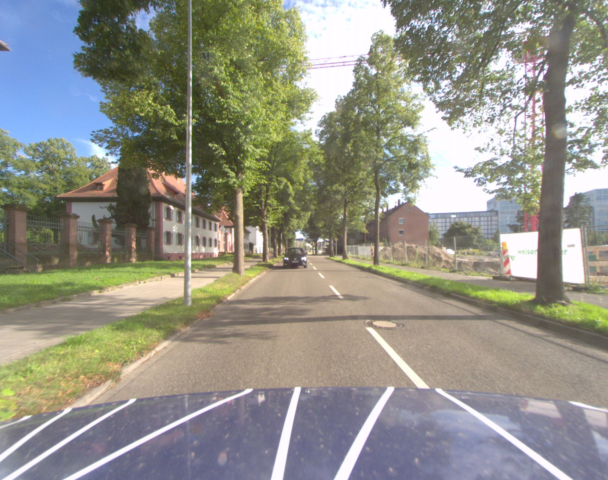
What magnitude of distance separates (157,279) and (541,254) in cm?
1362

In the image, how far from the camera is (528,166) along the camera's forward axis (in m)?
8.58

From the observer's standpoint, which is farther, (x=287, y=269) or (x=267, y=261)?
(x=267, y=261)

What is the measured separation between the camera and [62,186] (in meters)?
36.6

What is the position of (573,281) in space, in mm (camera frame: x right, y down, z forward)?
(8551, 1321, 8860)

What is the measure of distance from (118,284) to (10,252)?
9.89m

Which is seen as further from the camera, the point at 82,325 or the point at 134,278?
the point at 134,278

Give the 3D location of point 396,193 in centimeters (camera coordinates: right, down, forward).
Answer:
(715, -353, 2156)

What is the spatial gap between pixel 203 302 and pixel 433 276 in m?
11.7

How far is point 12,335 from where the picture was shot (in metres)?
4.90

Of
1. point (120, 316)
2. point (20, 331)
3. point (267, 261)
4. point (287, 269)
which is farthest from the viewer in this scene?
point (267, 261)

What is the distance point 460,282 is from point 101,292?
13.7 meters

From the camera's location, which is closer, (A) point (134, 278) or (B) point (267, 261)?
(A) point (134, 278)

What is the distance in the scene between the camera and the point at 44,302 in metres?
7.01

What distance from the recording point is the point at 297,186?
94.3 ft

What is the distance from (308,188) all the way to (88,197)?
25.0 m

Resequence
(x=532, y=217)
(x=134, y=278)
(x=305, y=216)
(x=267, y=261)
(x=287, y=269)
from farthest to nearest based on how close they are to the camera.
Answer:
(x=305, y=216), (x=267, y=261), (x=287, y=269), (x=134, y=278), (x=532, y=217)

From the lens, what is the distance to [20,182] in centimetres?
3081

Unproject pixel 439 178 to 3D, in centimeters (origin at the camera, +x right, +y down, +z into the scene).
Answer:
(904, -407, 1872)

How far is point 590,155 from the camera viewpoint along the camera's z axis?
24.2 feet

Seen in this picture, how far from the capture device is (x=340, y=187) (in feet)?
95.8

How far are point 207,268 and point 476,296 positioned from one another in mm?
15925

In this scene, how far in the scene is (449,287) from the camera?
384 inches
